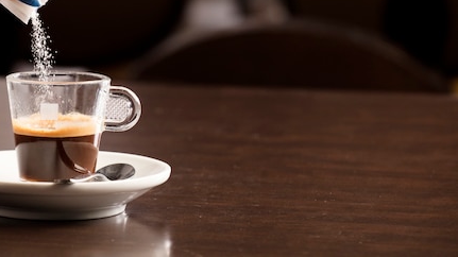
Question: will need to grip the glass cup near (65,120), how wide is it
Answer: about 71 mm

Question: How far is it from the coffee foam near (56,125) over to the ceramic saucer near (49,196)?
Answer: about 71 mm

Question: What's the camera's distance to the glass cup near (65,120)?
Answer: about 973 mm

